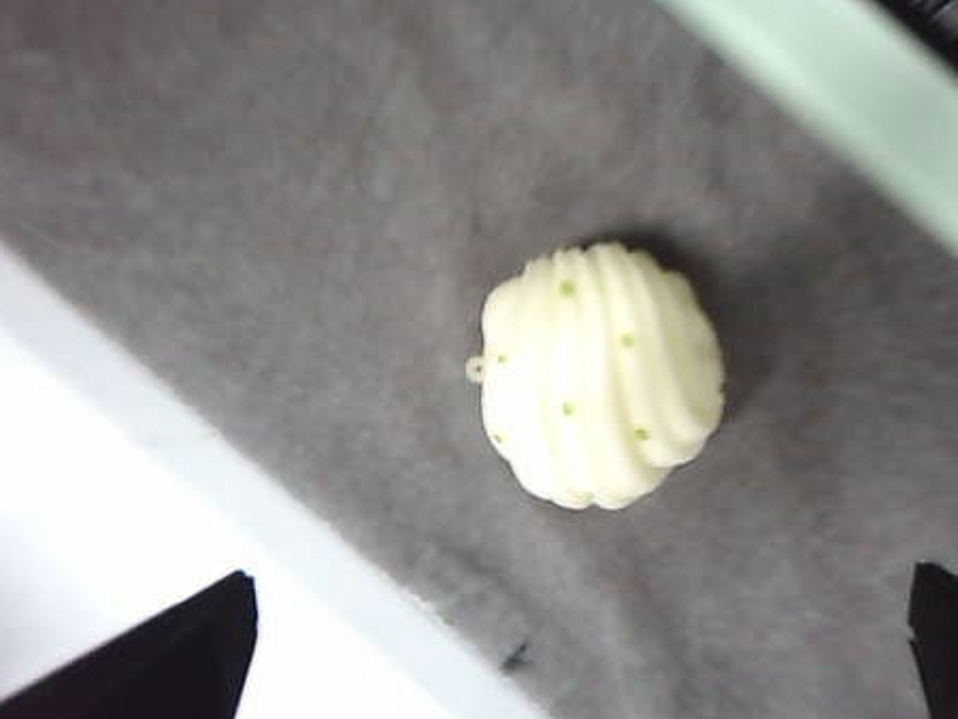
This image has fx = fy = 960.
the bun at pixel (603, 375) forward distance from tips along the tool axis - 7.9 centimeters
